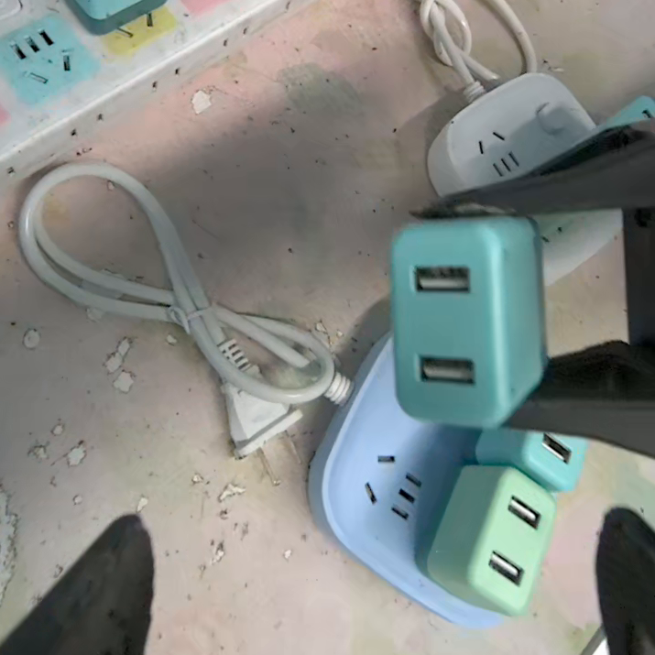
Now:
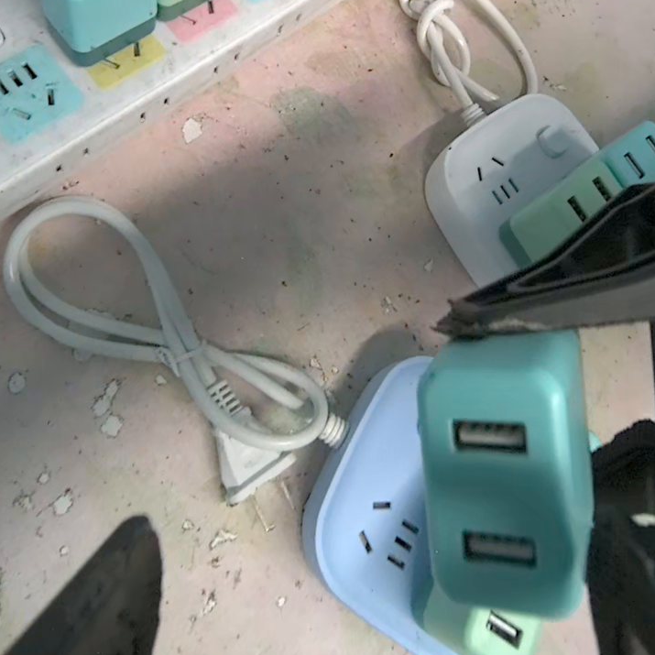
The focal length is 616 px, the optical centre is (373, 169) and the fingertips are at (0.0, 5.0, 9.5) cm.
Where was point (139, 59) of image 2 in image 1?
[152, 29]
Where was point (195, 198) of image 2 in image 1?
[204, 166]
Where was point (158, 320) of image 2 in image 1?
[169, 280]
